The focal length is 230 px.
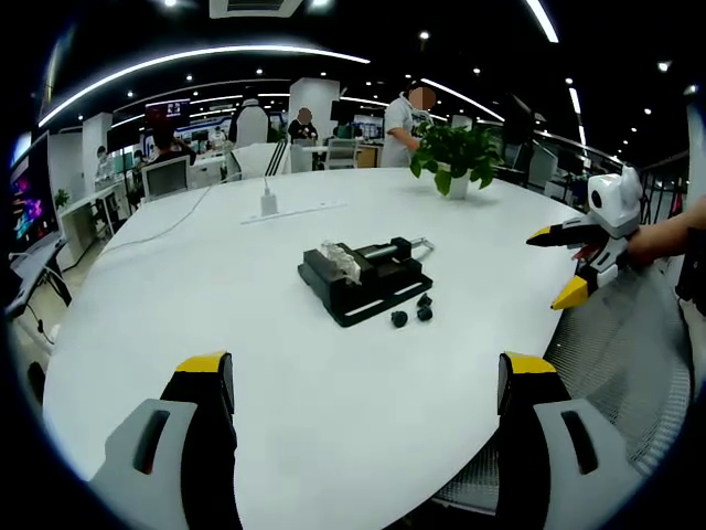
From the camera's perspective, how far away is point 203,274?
0.310 meters

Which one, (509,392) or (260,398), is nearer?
(509,392)

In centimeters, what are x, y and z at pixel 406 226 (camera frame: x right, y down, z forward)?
(10.3, -6.9, 52.0)

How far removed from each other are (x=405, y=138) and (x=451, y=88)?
452.4 cm

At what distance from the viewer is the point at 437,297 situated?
0.979 ft

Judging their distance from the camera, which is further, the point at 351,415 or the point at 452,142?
the point at 452,142

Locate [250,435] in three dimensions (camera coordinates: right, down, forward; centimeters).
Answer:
(-8.6, 13.9, 12.7)

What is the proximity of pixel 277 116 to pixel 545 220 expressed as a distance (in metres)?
6.110

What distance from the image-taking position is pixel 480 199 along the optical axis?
86.4 centimetres

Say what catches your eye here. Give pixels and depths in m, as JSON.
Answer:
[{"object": "dark vise", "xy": [363, 277], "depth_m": 0.272}]

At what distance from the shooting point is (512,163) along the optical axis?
1.614m

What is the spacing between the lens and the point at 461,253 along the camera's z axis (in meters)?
0.419

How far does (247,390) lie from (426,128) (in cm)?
91.8

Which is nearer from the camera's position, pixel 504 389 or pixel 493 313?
pixel 504 389

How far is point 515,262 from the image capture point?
1.315 ft

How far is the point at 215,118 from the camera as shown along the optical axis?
4275 mm

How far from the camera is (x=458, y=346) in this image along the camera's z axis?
0.224 m

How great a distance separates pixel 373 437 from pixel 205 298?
26.6 cm
